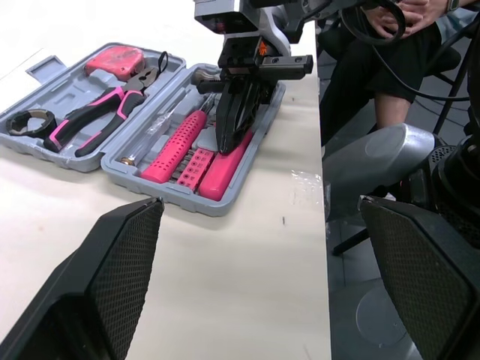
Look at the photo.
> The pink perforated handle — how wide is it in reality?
21mm.
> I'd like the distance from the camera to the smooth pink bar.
243mm.
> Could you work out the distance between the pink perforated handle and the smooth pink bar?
48mm.
